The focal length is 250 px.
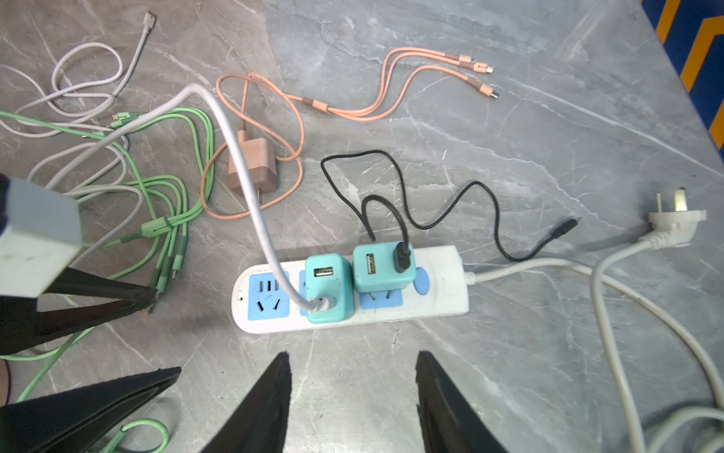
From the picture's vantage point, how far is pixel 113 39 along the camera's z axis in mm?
351

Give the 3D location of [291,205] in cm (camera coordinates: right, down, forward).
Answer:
(-6.5, -1.5, 26.3)

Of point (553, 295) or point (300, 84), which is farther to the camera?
point (300, 84)

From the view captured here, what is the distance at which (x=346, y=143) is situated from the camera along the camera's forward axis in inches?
11.14

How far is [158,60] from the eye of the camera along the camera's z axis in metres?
0.33

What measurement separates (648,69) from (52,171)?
0.70 meters

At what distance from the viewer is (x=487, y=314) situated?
22.2cm

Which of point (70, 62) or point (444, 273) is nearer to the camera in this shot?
point (444, 273)

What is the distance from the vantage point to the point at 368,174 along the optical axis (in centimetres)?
27.0

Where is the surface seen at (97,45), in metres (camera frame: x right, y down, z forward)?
(-0.322, -0.204, 0.317)

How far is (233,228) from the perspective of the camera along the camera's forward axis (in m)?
0.26

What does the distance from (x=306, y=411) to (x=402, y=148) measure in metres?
0.25

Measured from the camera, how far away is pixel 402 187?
0.26 m

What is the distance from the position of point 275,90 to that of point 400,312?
0.899 feet

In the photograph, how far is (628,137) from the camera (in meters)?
0.27

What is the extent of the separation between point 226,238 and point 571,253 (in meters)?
0.33

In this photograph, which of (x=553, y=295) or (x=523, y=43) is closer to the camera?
(x=553, y=295)

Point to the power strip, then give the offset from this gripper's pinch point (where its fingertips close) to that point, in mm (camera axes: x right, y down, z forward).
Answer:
(442,274), offset (71, -11, 108)

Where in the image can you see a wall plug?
[674,220]
